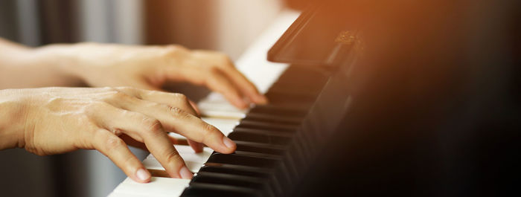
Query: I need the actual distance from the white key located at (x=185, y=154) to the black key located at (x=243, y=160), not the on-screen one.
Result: Approx. 8.7 cm.
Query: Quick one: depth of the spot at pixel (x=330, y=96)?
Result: Approx. 96.3 cm.
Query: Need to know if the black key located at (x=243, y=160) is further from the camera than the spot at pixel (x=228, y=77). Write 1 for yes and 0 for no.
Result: 0
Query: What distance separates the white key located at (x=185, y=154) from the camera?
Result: Approx. 87.6 cm.
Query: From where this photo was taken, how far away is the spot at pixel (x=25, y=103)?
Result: Approx. 87.1 cm.
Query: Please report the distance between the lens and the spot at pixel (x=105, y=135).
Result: Approx. 82.4 cm.
